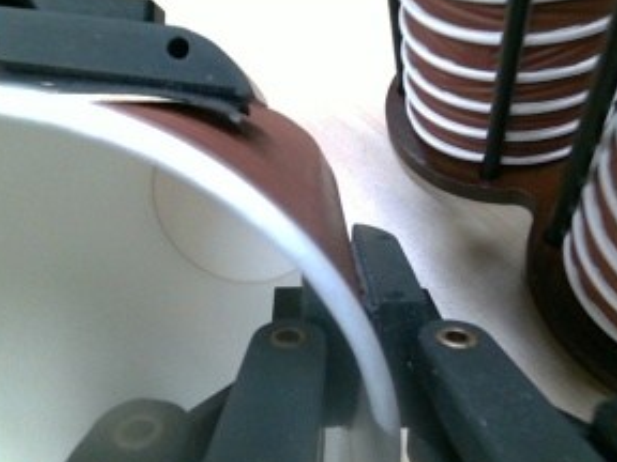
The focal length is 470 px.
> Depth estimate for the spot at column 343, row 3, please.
roughly 297 mm
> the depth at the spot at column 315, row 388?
roughly 60 mm
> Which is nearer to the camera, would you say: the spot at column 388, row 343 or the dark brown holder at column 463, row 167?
the spot at column 388, row 343
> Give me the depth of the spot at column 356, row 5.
roughly 293 mm
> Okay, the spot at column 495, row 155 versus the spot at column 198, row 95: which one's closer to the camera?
the spot at column 198, row 95
